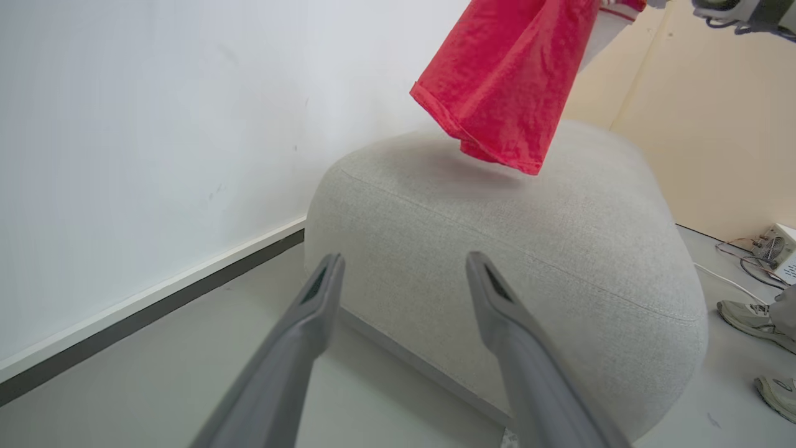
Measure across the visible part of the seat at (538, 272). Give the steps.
Physical size ≈ 55.2 cm
Edges: (304, 242), (702, 293)
Size in pixels = √((702 - 304)² + (293 - 242)²) = 401 px
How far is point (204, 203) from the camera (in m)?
0.539
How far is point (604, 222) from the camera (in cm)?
38.7
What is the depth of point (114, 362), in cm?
46.9
